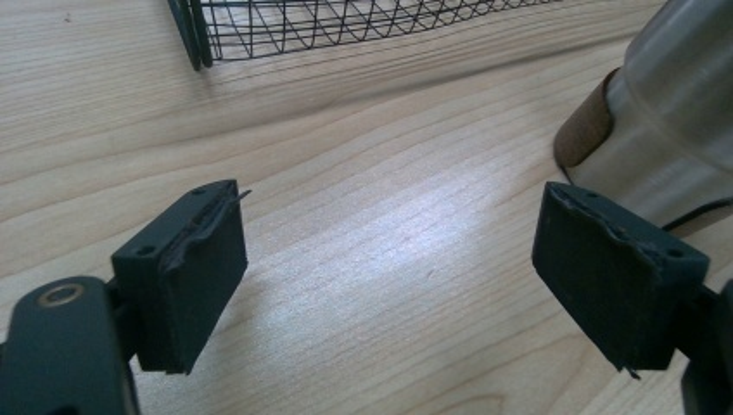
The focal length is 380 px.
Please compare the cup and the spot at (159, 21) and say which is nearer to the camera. The cup
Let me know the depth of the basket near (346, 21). 19 centimeters
